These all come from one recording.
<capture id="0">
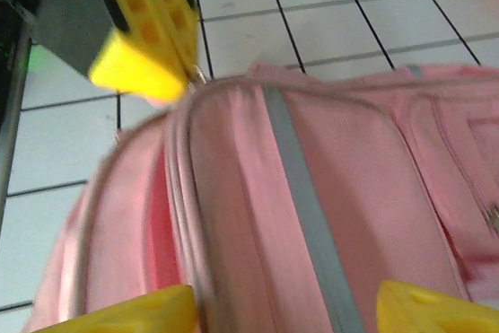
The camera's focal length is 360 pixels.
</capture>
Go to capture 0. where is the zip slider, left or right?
Right.
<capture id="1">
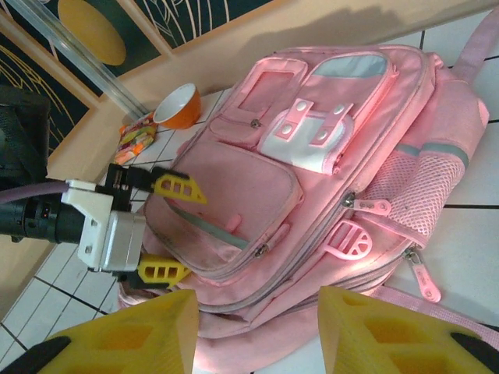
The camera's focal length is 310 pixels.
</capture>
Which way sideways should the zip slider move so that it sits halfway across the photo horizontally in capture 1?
Left.
